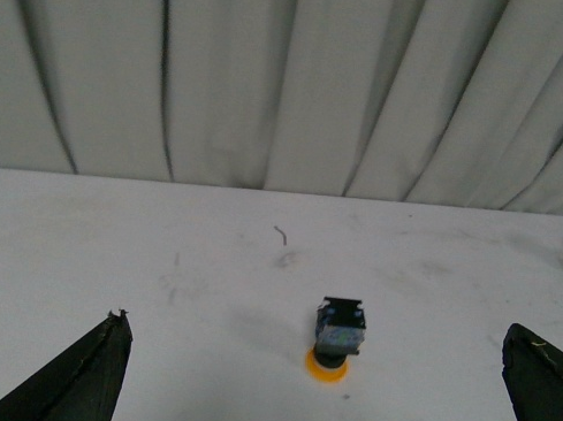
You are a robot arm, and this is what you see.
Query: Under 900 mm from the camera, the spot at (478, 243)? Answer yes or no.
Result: yes
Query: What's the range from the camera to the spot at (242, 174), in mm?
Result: 585 mm
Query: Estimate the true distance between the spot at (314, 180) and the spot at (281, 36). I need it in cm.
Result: 18.8 cm
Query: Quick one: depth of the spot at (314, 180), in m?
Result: 0.586 m
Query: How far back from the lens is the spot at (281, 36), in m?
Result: 0.462 m
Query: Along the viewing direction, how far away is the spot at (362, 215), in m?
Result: 0.597 m
